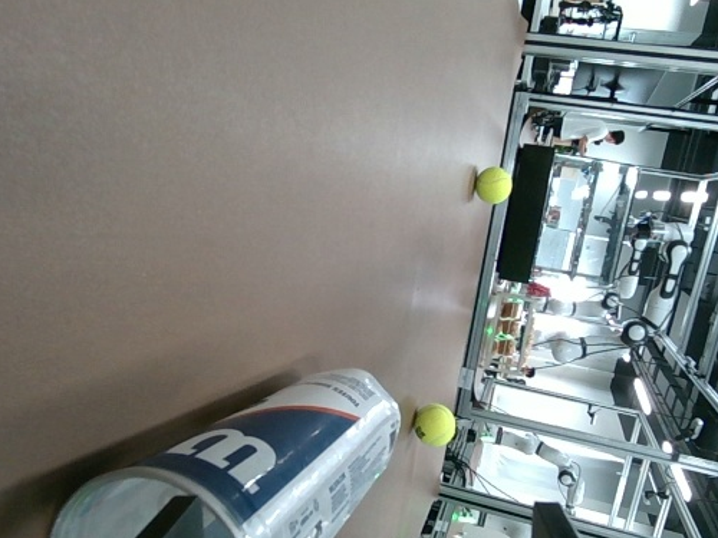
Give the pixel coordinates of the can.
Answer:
[263, 474]
